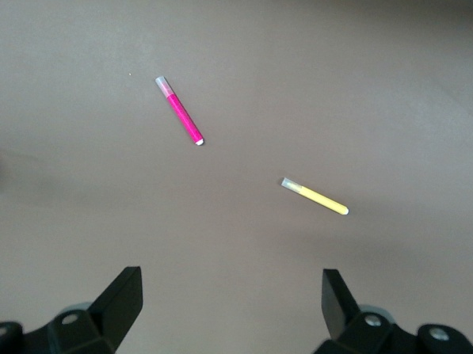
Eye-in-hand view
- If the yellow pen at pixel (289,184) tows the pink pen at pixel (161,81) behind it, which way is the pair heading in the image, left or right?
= right
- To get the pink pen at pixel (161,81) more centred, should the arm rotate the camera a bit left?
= yes
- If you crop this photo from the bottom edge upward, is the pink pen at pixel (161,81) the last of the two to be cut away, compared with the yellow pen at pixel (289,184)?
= yes
